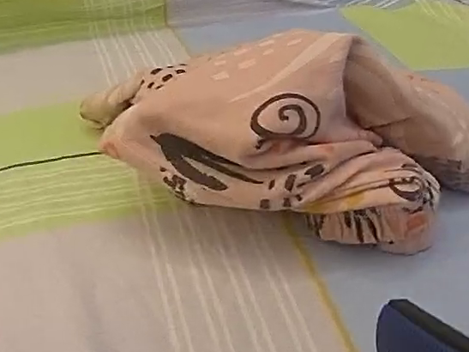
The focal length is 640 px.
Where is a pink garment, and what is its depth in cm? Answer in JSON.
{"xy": [302, 123], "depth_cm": 27.6}
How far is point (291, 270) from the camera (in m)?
0.30
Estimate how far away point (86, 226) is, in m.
0.34
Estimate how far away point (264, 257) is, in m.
0.31
